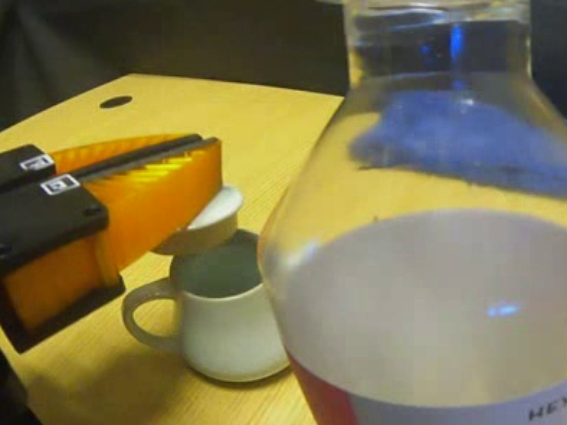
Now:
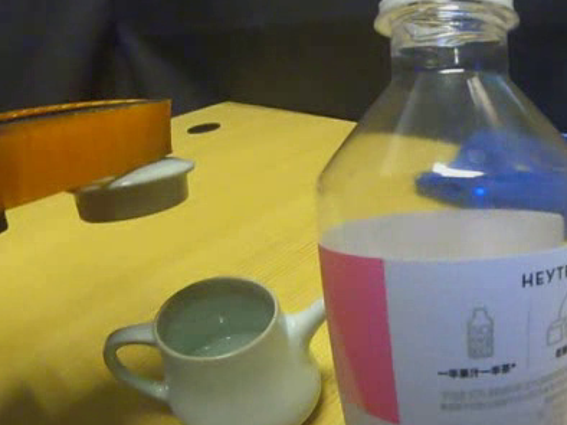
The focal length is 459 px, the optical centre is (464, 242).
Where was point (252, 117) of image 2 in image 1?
[161, 87]
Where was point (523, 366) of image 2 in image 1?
moved
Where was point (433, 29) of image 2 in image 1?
moved
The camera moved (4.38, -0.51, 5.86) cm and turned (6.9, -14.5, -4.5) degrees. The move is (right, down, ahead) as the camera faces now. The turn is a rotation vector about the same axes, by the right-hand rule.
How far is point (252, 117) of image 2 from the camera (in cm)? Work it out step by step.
Same point in image 1: (161, 87)
Lens distortion: too large to triangulate
Depth by eye ≈ 68.7 cm
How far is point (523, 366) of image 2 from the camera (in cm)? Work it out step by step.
Same point in image 1: it moved, so can't triangulate
Depth by eye ≈ 8.6 cm
